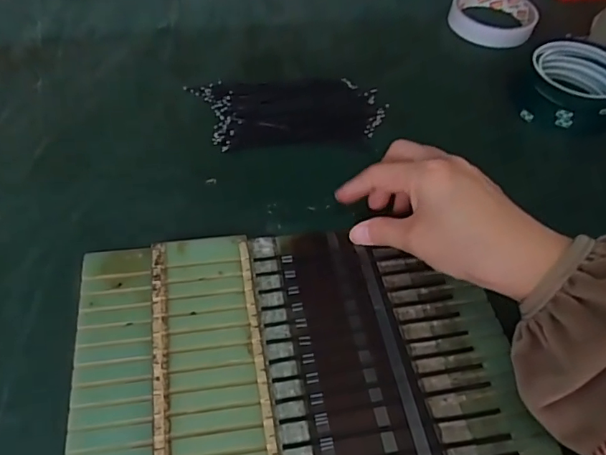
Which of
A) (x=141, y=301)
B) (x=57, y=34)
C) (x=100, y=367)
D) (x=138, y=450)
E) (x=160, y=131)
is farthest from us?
(x=57, y=34)

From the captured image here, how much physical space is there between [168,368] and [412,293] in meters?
0.16

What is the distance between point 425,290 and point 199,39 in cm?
34.0

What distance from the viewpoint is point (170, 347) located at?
29.1 cm

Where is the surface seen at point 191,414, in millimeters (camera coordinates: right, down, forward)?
(-61, 102, 270)

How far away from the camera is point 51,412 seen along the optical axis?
26.7 cm

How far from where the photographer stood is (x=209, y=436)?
0.26m

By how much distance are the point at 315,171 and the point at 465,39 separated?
0.26 meters

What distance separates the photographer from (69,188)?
37.1cm

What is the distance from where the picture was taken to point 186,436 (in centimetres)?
26.2

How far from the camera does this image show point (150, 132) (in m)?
0.41

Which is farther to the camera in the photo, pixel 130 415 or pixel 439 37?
pixel 439 37

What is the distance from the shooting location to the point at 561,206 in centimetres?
43.8

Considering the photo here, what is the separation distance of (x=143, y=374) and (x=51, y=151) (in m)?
0.21

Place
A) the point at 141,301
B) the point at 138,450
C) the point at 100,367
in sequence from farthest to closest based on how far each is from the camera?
1. the point at 141,301
2. the point at 100,367
3. the point at 138,450

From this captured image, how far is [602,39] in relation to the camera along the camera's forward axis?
486 millimetres

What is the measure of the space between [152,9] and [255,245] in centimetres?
33.2

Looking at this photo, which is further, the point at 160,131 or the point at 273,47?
the point at 273,47

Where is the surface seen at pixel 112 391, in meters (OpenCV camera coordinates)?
(-0.108, 0.093, 0.278)

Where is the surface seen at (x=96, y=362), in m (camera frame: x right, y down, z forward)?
(-0.121, 0.079, 0.288)

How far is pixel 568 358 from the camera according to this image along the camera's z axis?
0.25 meters

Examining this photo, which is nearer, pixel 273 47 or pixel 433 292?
pixel 433 292

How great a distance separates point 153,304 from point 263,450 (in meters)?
0.11
